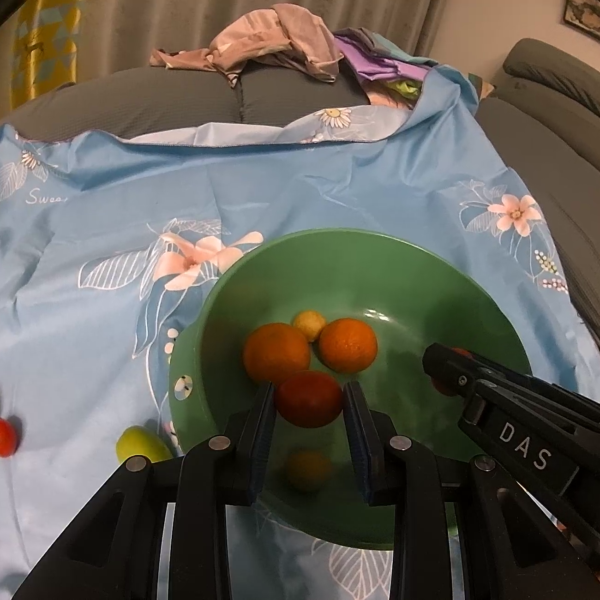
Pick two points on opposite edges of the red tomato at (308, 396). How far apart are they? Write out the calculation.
Actual size ≈ 2.4 cm
Edge pixels: (308, 370), (308, 428)
Size in pixels = 428 − 370 = 58 px
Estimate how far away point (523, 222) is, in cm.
40.2
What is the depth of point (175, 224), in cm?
29.1
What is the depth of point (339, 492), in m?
0.151
